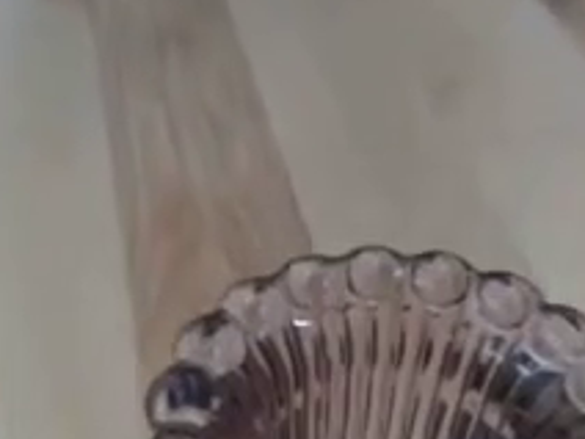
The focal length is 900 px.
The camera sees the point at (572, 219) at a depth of 20.3 centimetres.
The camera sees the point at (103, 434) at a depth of 18.6 centimetres.
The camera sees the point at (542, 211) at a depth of 20.7 centimetres.
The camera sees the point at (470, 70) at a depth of 25.1 centimetres.
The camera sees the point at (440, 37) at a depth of 26.6 centimetres.
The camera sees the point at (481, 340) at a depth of 8.2 centimetres.
